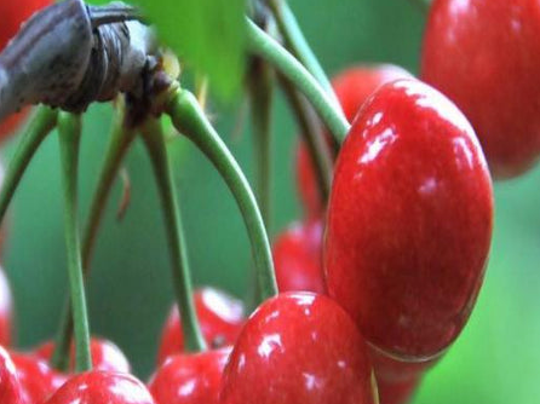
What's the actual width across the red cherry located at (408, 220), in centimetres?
1.2 cm
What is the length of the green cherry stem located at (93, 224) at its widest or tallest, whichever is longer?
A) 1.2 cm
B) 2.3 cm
B
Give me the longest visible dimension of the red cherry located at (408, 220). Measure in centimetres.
2.0 cm
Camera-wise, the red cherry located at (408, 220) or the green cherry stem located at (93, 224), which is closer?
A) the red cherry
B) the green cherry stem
A
